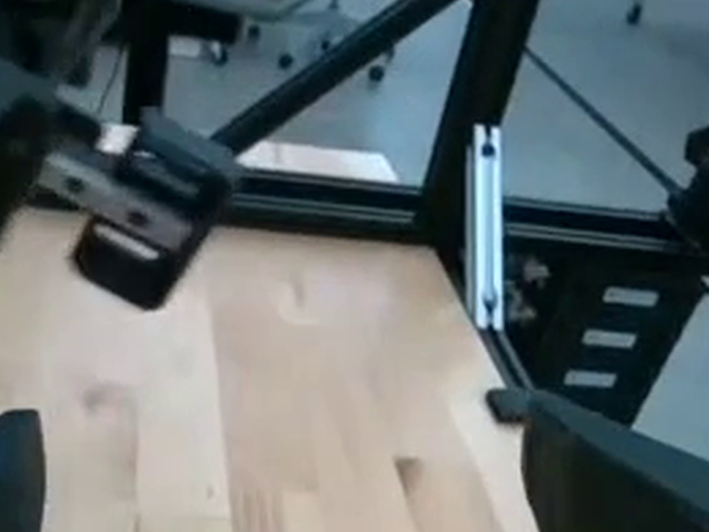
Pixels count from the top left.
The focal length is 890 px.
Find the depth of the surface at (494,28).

approximately 62.8 cm

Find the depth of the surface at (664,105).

approximately 381.2 cm

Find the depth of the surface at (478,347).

approximately 59.8 cm

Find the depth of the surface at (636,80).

approximately 405.7 cm

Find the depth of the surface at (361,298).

approximately 61.5 cm

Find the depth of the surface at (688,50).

approximately 462.1 cm

